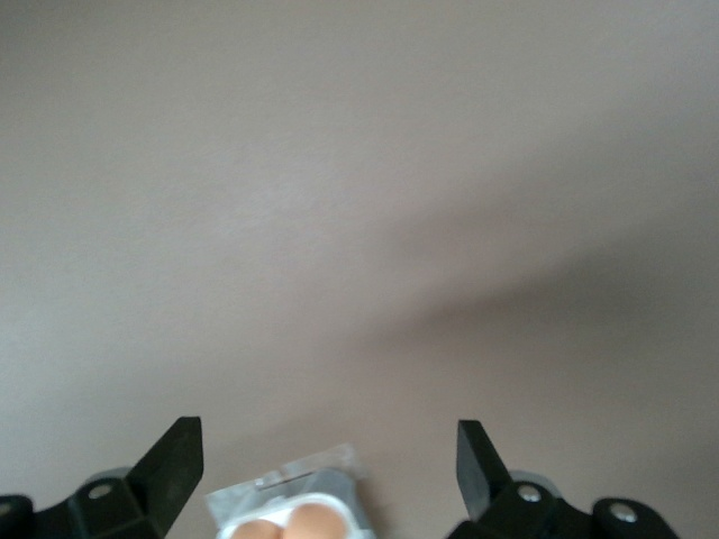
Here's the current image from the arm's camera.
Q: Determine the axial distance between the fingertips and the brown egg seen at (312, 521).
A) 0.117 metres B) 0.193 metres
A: A)
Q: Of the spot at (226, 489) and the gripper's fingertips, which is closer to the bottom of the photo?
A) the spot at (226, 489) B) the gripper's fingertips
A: A)
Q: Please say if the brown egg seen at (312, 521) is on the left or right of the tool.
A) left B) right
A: A)
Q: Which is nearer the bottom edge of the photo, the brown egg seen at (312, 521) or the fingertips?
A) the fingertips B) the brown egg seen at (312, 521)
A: B)
